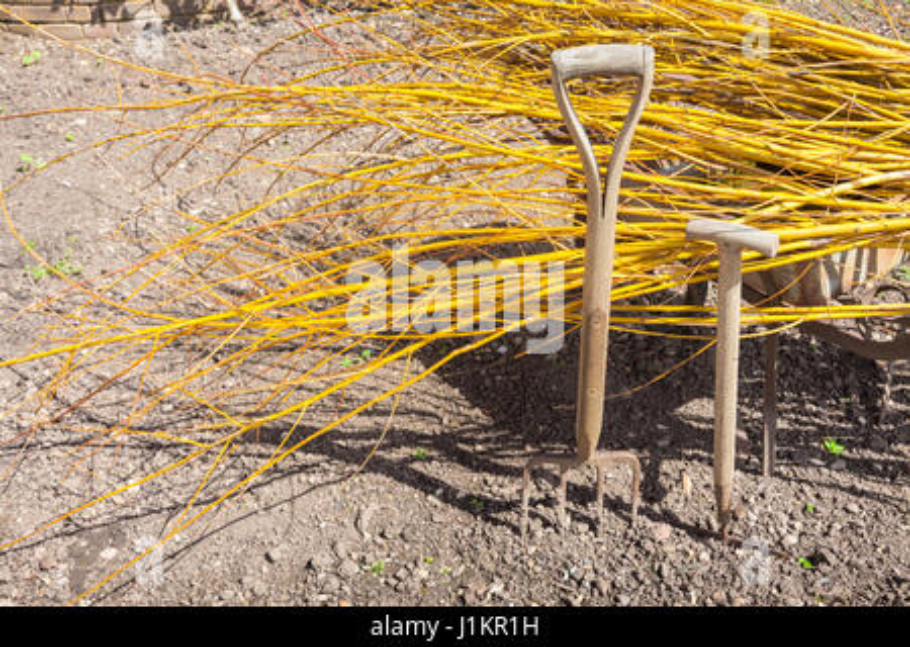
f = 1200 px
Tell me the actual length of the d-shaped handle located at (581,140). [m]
I'd guess 0.285 m.
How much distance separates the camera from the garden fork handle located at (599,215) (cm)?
It's roughly 206.4 cm from the lens.
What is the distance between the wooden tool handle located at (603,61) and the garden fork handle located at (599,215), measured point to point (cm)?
Best guess: 25.9 cm.
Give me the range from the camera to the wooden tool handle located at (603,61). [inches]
It's about 78.4 in away.
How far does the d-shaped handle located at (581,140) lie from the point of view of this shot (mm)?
Looks like 2032 mm.
